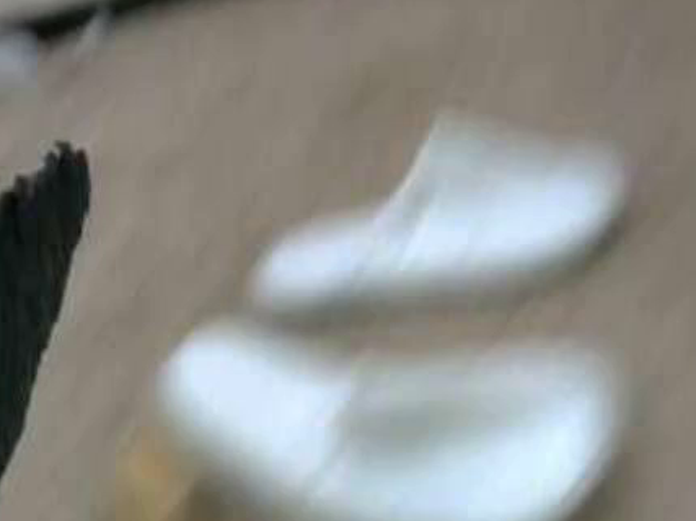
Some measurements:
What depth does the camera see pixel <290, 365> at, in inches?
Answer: 19.0 in
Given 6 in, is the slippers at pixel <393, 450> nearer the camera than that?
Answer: no
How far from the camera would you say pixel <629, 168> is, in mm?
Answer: 592 mm
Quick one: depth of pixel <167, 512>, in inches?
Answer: 13.0 in
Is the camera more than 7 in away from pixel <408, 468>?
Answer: yes
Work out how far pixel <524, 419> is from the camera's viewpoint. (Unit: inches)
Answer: 15.5 in
